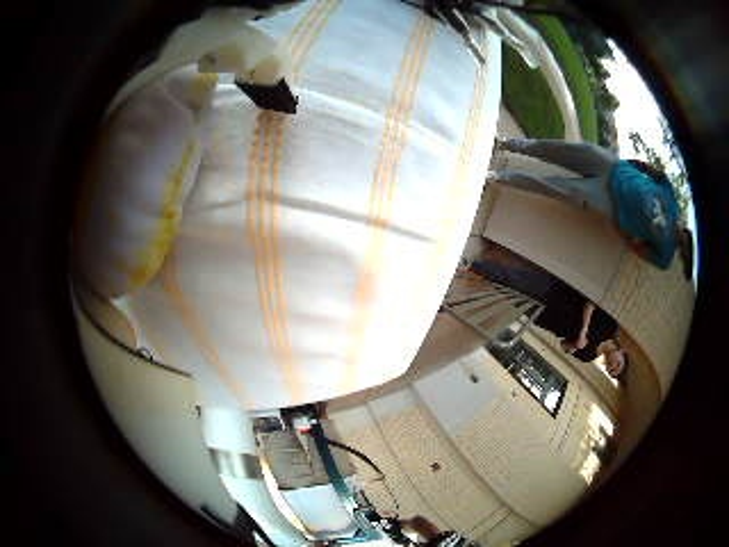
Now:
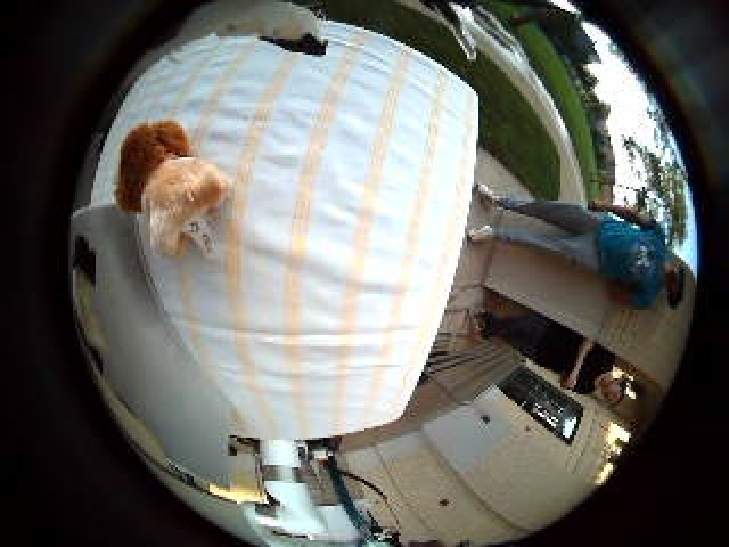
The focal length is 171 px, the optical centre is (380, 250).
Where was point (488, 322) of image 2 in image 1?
[486, 276]
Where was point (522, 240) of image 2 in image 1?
[530, 182]
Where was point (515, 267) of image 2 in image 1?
[519, 217]
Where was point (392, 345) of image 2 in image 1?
[405, 159]
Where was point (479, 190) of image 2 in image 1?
hidden
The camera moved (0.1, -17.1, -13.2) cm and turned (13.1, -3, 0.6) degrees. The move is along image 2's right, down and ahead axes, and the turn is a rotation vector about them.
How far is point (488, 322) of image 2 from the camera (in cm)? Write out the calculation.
Match in image 1: (486, 276)
Lens distortion: too large to triangulate
Depth by eye ≈ 142.4 cm
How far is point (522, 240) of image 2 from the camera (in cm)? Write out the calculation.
Match in image 1: (530, 182)
Lens distortion: too large to triangulate
Depth by eye ≈ 100.4 cm
